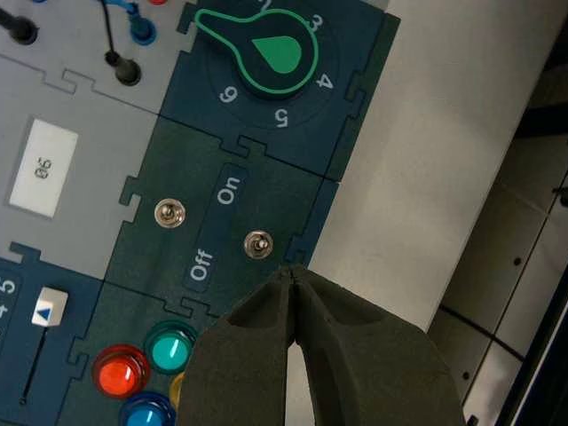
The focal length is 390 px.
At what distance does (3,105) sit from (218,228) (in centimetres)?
13.3

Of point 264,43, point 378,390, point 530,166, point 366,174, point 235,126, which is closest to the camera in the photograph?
point 378,390

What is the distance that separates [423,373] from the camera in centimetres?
7.2

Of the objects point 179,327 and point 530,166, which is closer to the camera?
point 179,327

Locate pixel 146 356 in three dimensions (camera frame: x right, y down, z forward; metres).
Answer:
(-0.081, 0.085, 0.222)

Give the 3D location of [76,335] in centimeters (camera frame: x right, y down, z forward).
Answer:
(-12.1, 7.2, 21.8)

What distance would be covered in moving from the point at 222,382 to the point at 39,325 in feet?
0.647

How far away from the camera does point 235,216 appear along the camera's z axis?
22.3 centimetres

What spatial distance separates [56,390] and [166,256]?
0.342 ft

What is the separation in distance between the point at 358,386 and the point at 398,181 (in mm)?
273

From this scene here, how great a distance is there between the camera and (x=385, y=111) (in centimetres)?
31.5

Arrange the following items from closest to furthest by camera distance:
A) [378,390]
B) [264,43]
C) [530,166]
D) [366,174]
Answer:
[378,390] → [264,43] → [366,174] → [530,166]

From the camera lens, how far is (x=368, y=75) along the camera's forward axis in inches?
8.80

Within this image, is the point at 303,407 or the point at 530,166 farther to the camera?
the point at 530,166

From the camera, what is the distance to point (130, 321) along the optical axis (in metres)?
0.222

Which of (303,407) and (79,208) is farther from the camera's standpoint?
(303,407)

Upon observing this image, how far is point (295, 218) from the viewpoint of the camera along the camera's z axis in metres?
0.228

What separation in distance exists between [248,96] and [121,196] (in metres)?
0.092

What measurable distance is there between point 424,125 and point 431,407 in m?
0.287

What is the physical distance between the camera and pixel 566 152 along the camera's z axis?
0.435 meters

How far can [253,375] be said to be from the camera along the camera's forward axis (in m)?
0.071

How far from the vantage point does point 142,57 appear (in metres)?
0.206

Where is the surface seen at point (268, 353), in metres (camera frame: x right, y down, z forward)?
(-0.003, 0.028, 0.077)
